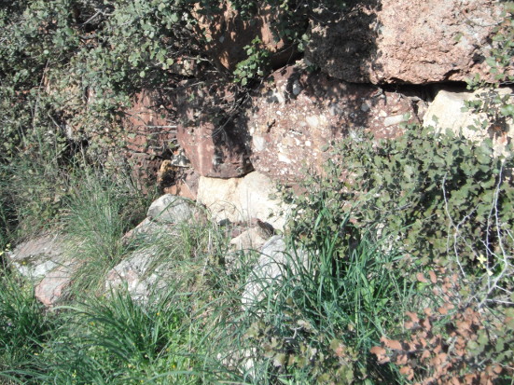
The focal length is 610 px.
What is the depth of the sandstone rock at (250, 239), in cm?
397.7
